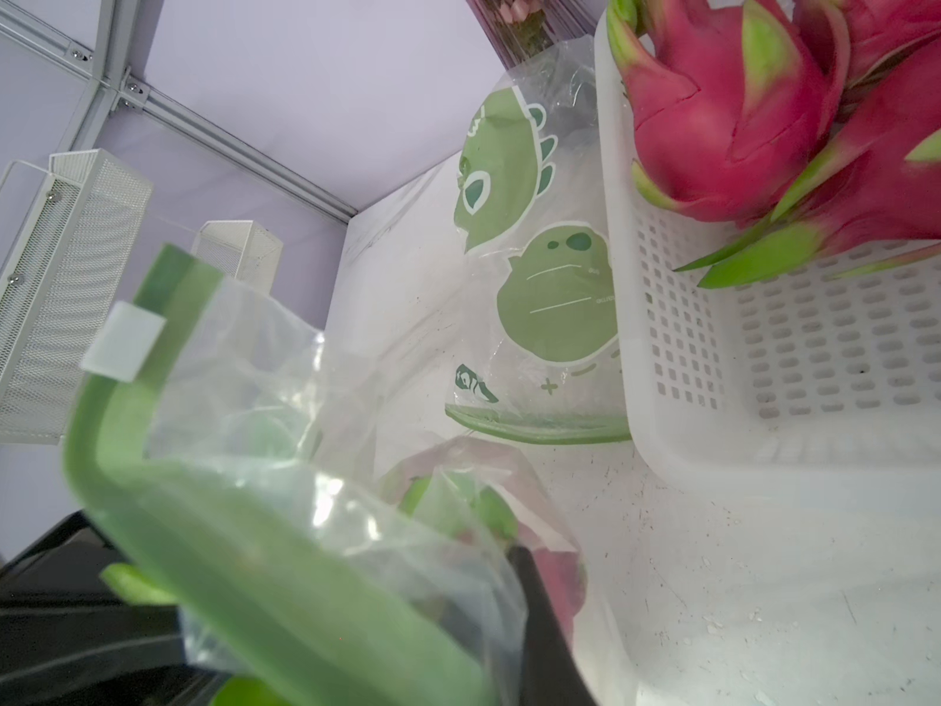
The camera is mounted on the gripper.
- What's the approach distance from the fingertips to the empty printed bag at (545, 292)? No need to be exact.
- around 0.22 metres
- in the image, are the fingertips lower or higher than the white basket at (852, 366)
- lower
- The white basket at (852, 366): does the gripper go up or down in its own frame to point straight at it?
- down
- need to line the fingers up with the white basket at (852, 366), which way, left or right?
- right
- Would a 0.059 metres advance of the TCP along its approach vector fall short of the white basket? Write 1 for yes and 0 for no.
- 1
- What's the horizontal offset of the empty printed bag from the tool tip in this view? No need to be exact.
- right by 0.04 metres
